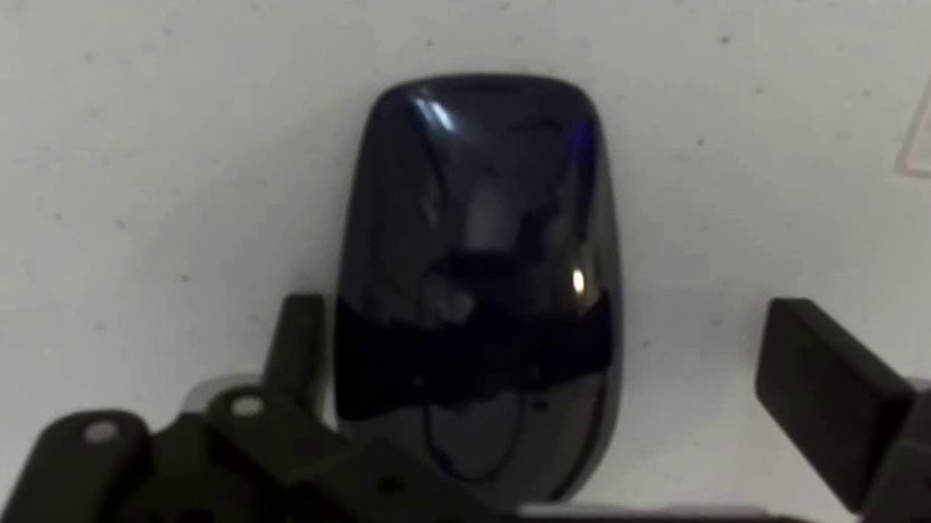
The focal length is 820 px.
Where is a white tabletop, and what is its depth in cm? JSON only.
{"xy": [126, 53], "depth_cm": 13.9}
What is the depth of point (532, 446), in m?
0.147
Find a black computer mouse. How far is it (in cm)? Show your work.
Pixel: (477, 209)
Opposite edges: (337, 285), (620, 296)
Apparent size = sqrt((620 - 337)^2 + (296 - 285)^2) = 283 px
True size: about 5.0 cm
Depth = focal length * true size / apparent size = 820 * 5.0 / 283 = 14.5 cm
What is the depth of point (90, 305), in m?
0.155
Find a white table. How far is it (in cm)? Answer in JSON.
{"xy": [12, 109], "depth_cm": 14.1}
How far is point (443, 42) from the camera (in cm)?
14.1
